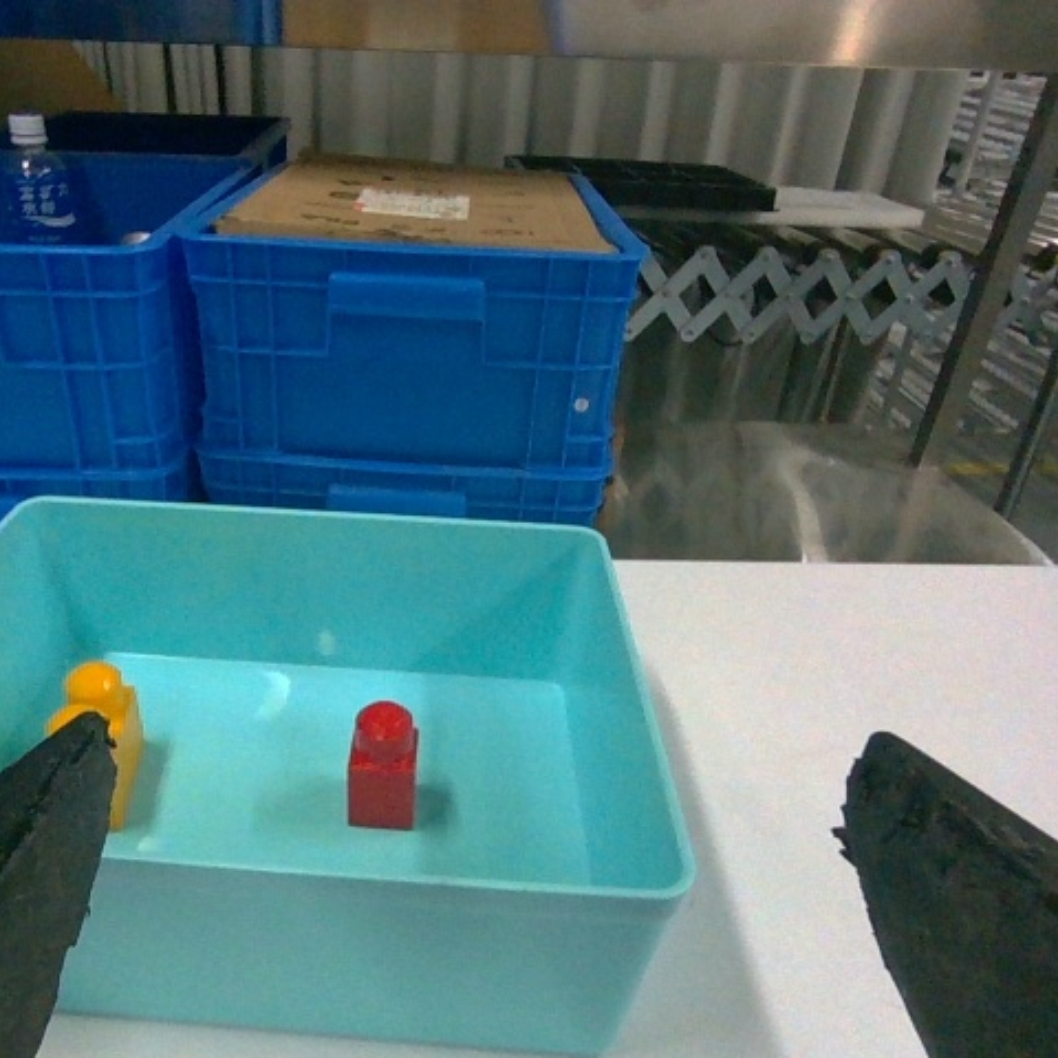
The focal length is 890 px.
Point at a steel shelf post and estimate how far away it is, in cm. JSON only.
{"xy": [986, 287], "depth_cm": 100.7}
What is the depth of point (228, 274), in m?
0.59
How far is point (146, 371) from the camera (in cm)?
59.5
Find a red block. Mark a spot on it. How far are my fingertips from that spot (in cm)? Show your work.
Where the fingertips would meet: at (484, 749), depth: about 10.1 cm
Red block: at (386, 765), depth: about 38.9 cm
Forward = object depth - fingertip depth = 38.9 - 10.1 = 28.8 cm
Right of the fingertips: about -1.7 cm
Down from the fingertips: about 7.2 cm
Straight-line distance = sqrt(forward^2 + right^2 + down^2) = sqrt(28.8^2 + (-1.7)^2 + 7.2^2) = 29.7 cm
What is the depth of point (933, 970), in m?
0.09
